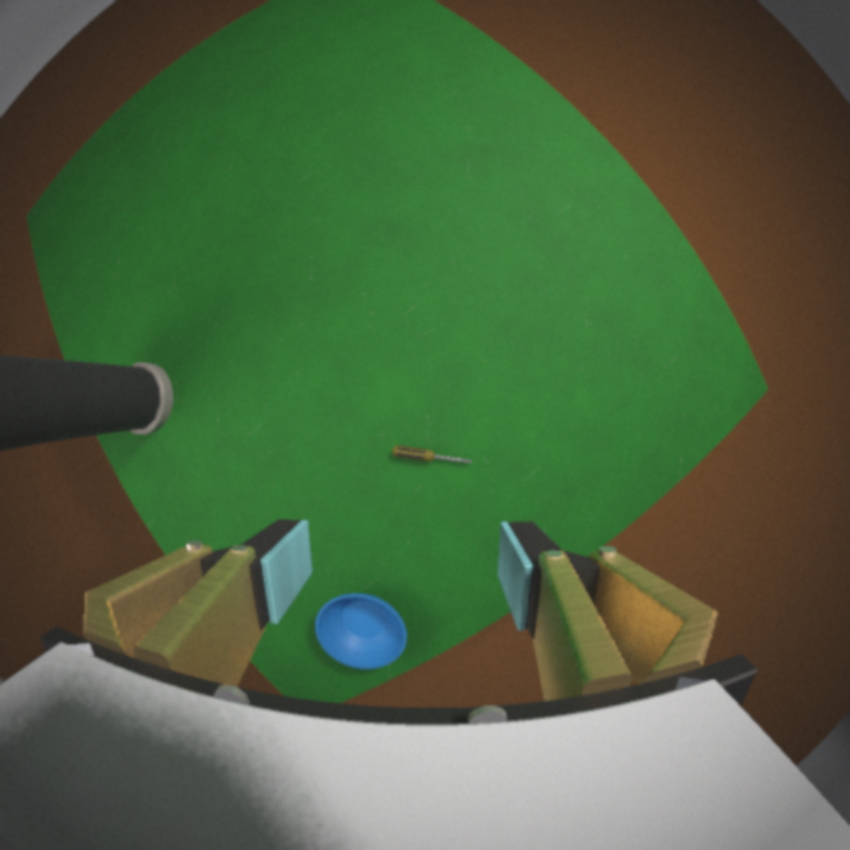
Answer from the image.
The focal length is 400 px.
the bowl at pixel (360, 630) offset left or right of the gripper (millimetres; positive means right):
-75
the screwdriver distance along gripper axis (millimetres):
278
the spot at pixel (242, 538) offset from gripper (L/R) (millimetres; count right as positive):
-218
